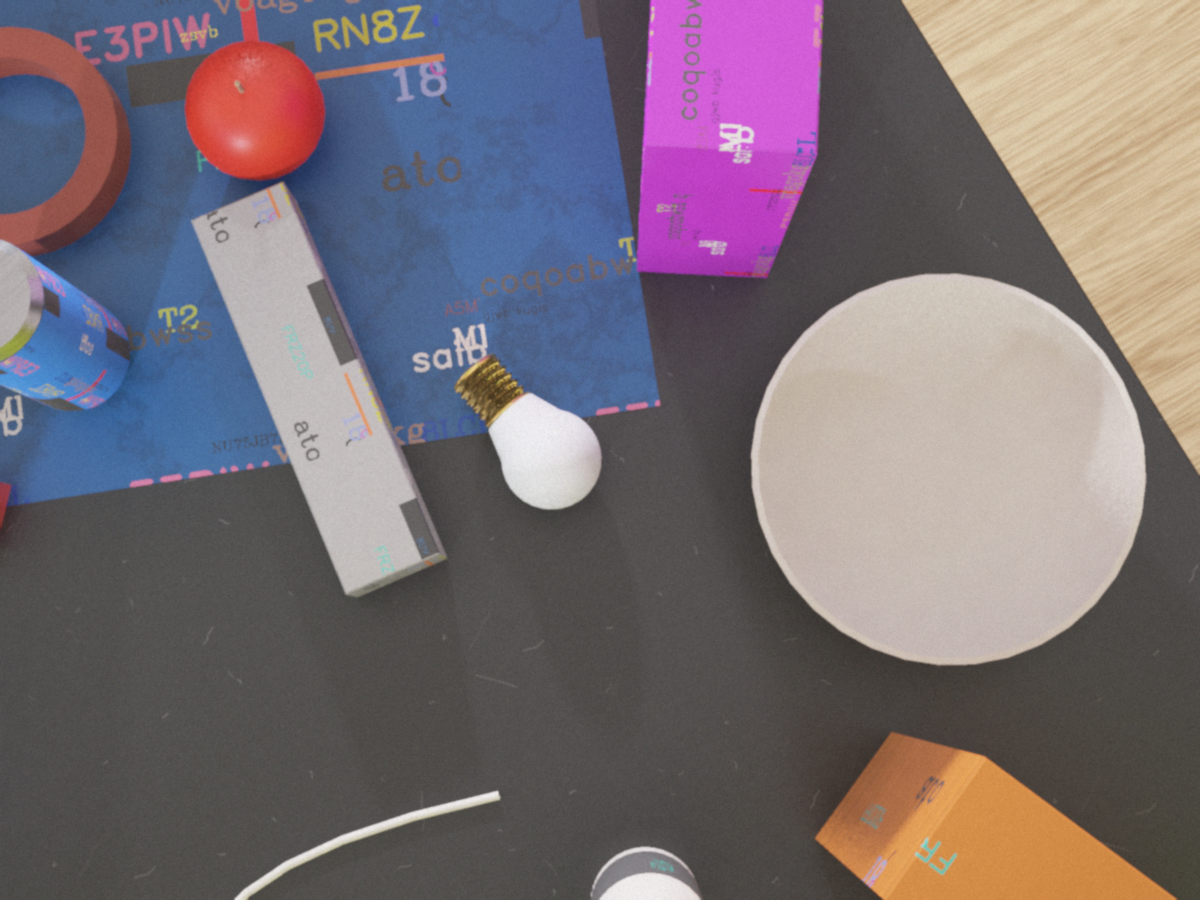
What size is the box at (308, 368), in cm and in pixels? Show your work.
Actual size ≈ 18.9 cm
Opposite edges: (238, 200), (397, 579)
Size in the image = √((397 − 238)² + (579 − 200)²) = 411 px
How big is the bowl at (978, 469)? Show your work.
Actual size ≈ 17.2 cm
Opposite edges: (752, 469), (1144, 469)
Size in the image = 1144 − 752 = 392 px
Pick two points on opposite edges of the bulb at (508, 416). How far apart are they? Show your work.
Actual size ≈ 7.8 cm
Opposite edges: (465, 373), (586, 494)
Size in the image = √((586 − 465)² + (494 − 373)²) = 171 px
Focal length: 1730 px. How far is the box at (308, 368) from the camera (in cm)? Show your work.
Distance from the camera = focal length × actual size / size in the image = 1730 × 18.9 / 411 = 79.6 cm
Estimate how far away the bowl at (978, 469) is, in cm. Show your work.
Distance from the camera = focal length × actual size / size in the image = 1730 × 17.2 / 392 = 75.9 cm
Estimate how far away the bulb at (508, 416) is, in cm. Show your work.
Distance from the camera = focal length × actual size / size in the image = 1730 × 7.8 / 171 = 78.9 cm
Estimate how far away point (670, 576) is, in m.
0.806
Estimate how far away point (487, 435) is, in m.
0.815
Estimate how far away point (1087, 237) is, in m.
1.776
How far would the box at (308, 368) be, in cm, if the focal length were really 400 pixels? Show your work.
Distance from the camera = focal length × actual size / size in the image = 400 × 18.9 / 411 = 18.4 cm
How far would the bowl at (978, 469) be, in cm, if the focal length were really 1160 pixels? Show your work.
Distance from the camera = focal length × actual size / size in the image = 1160 × 17.2 / 392 = 50.9 cm
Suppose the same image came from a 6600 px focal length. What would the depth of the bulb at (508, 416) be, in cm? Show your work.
Distance from the camera = focal length × actual size / size in the image = 6600 × 7.8 / 171 = 301.1 cm
